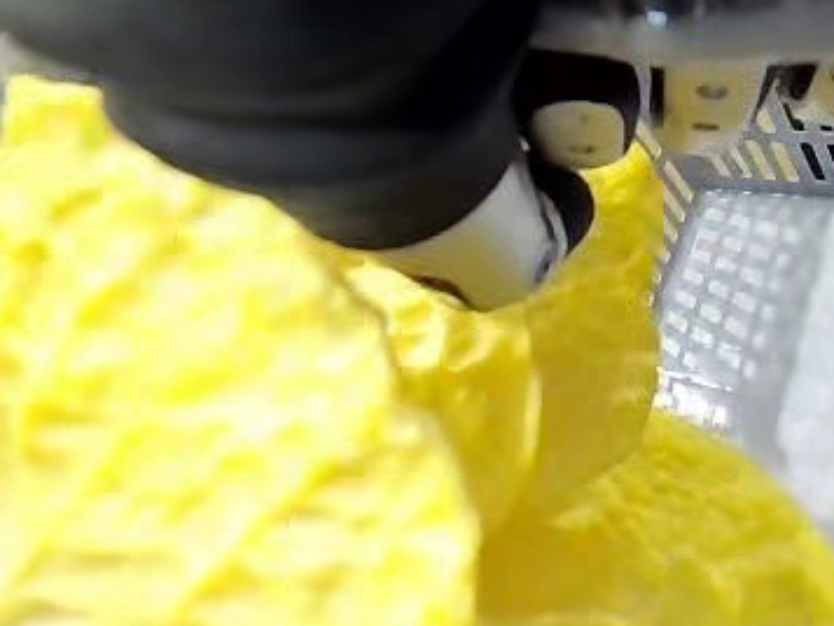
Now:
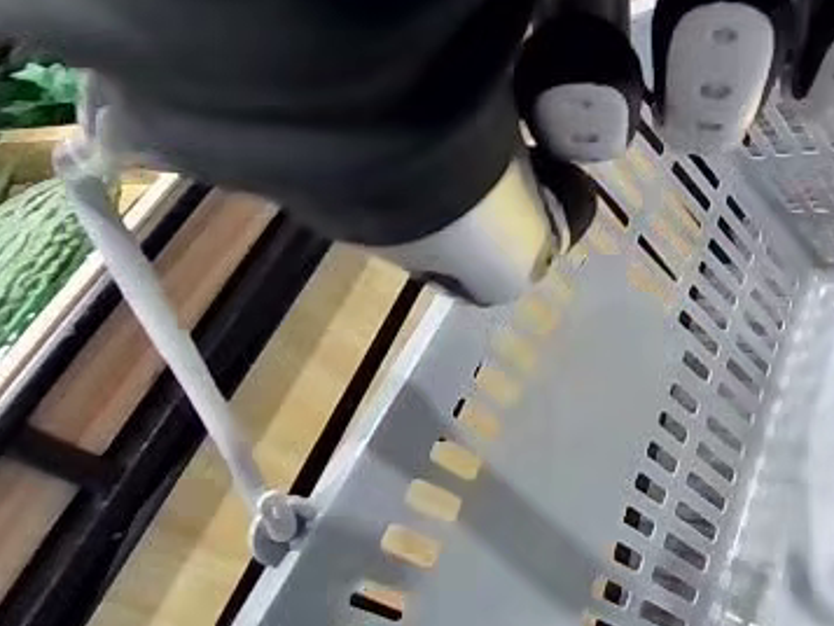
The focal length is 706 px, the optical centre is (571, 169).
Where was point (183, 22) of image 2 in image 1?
on the gripper
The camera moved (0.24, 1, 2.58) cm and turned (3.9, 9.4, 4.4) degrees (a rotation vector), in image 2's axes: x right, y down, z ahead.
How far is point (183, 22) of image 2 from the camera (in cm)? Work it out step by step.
Match in image 1: it moves with the camera, so can't triangulate
Estimated depth ≈ 5.5 cm
